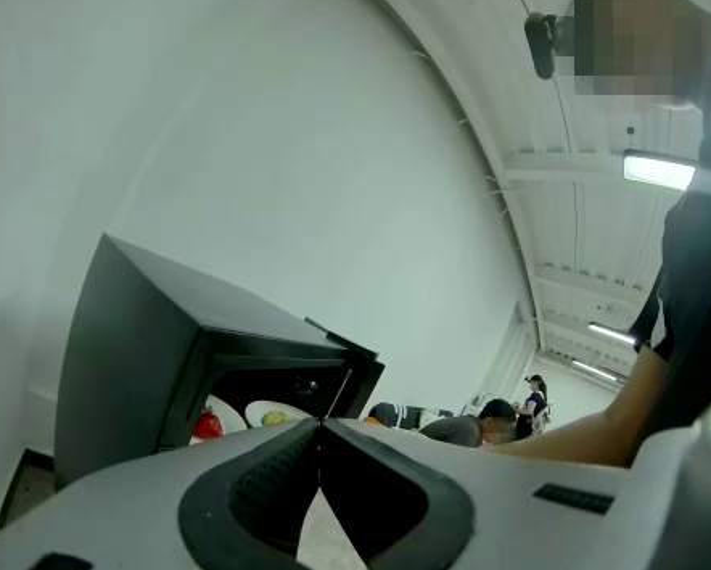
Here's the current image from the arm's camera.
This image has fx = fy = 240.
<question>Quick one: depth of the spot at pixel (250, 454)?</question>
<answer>6.6cm</answer>
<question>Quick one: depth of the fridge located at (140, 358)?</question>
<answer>15.1cm</answer>
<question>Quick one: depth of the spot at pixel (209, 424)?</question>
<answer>23.6cm</answer>
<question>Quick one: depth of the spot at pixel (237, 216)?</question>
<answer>78.4cm</answer>
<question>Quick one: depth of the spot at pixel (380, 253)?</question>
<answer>127.1cm</answer>
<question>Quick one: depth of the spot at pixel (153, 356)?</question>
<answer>14.5cm</answer>
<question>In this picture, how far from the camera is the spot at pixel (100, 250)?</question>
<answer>26.0cm</answer>
